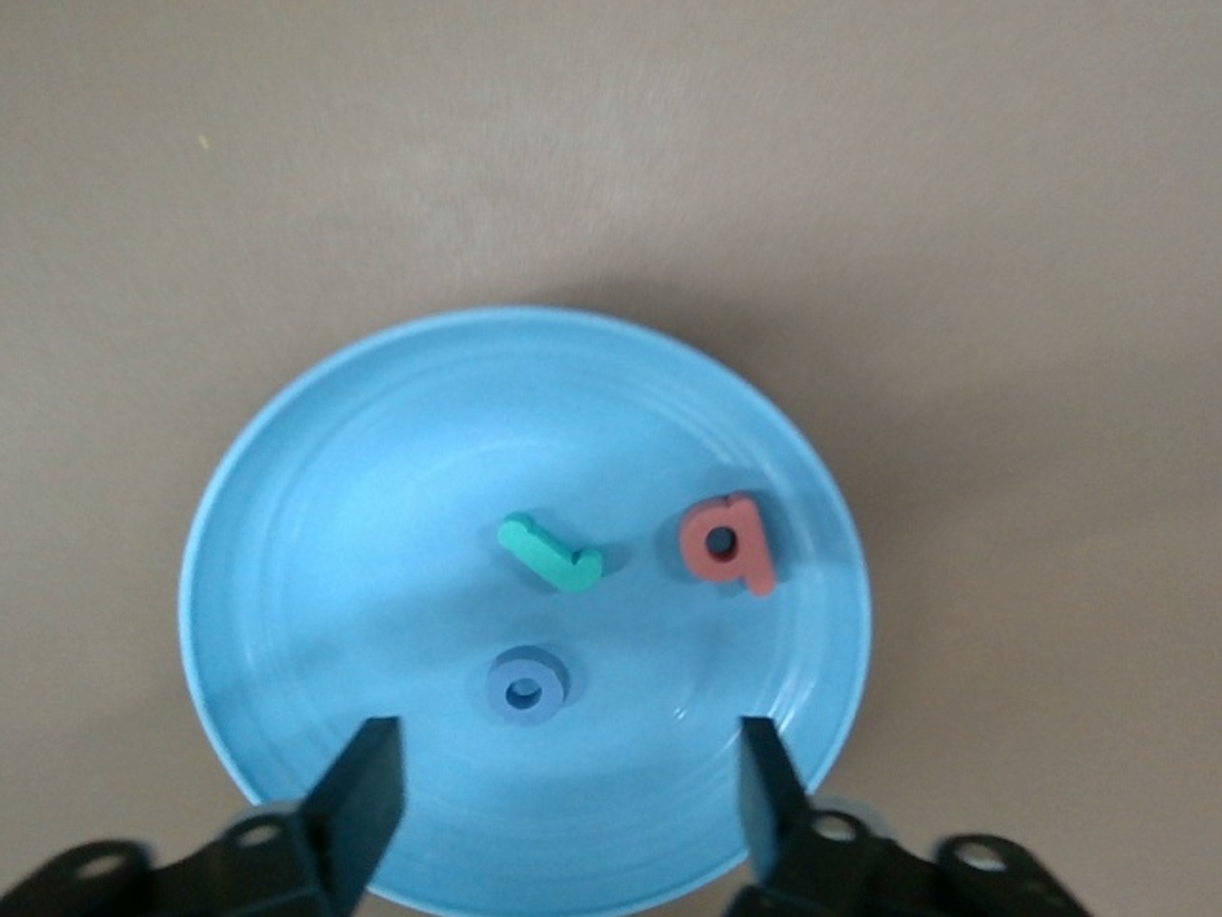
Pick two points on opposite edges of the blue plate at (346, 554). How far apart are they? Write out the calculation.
Actual size ≈ 19.4 cm
Edges: (178, 612), (869, 612)
Size in pixels = 869 − 178 = 691 px
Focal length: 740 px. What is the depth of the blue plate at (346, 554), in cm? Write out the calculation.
Distance from the camera = focal length × actual size / size in pixels = 740 × 19.4 / 691 = 20.8 cm
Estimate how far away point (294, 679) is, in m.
0.228
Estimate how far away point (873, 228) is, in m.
0.208
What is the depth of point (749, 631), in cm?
23.0
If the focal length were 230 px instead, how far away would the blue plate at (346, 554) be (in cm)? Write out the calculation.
Distance from the camera = focal length × actual size / size in pixels = 230 × 19.4 / 691 = 6.5 cm
